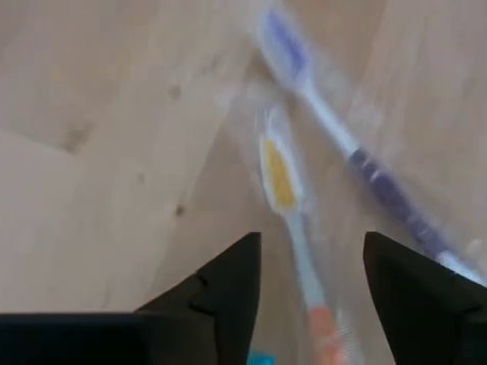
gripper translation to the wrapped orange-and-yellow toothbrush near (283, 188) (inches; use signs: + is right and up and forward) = [-0.4, 0.4, 0.9]
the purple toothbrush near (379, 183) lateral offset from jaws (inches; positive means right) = 1.1
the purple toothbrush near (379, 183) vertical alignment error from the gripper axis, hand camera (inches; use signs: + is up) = 0.5
